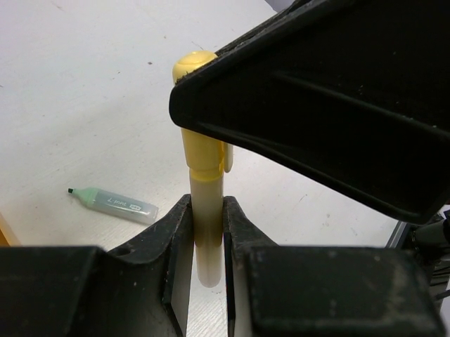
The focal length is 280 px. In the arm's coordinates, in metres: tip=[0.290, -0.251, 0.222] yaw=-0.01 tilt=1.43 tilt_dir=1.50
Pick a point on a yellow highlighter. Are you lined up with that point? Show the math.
Yellow highlighter: pixel (204, 175)
Going straight down, the gripper lands at: (209, 202)
Error right in the picture: about -0.016 m
Error up in the picture: about -0.008 m (as if seen from straight overhead; perspective puts the point's pixel above the landing spot)
Picture right, in the arm's axes = (cos(yaw), sin(yaw)) = (cos(-0.01), sin(-0.01)) = (1.000, -0.010)
Picture up, in the arm's axes = (-sin(yaw), cos(yaw)) = (0.010, 1.000)
Move = error right * picture right + error up * picture up = -0.016 * (1.000, -0.010) + (-0.008) * (0.010, 1.000) = (-0.016, -0.008) m
New position = tip + move = (0.290, -0.251) + (-0.016, -0.008) = (0.274, -0.259) m
Length of the move = sqrt((-0.016)^2 + (-0.008)^2) = 0.018 m
Lined up (within 0.02 m)? 0.018 < 0.02, so yes
